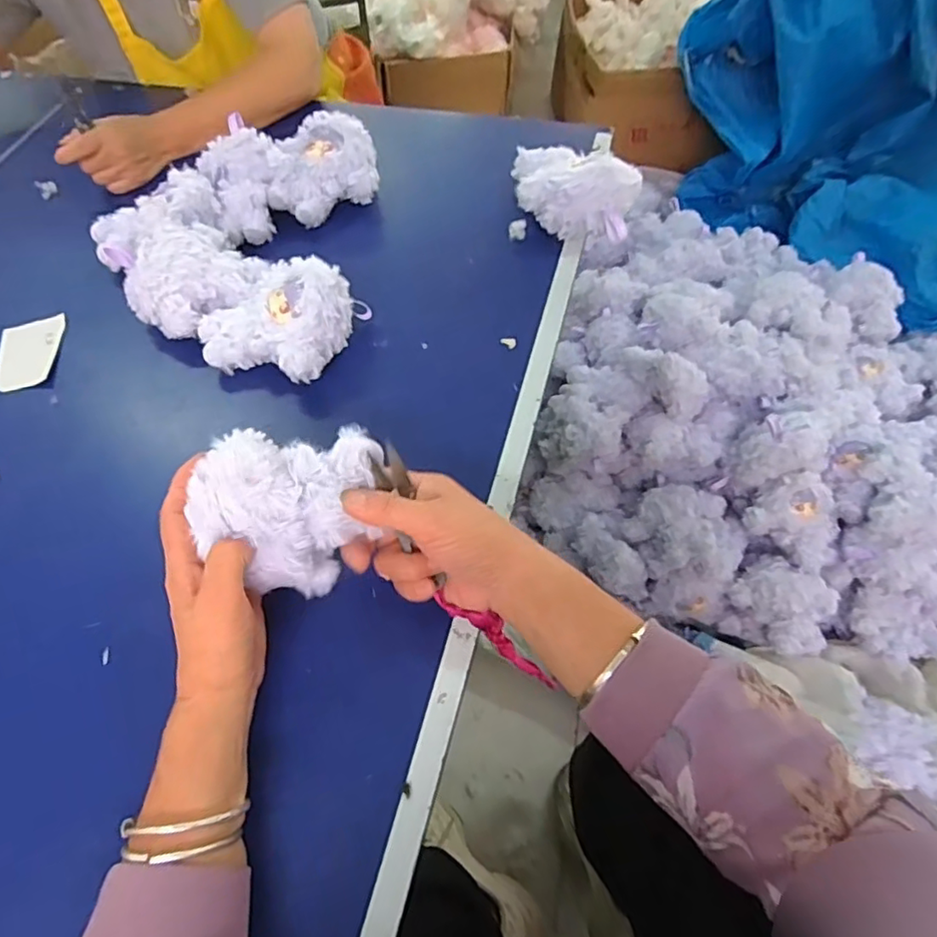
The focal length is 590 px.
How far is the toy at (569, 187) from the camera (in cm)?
60.1
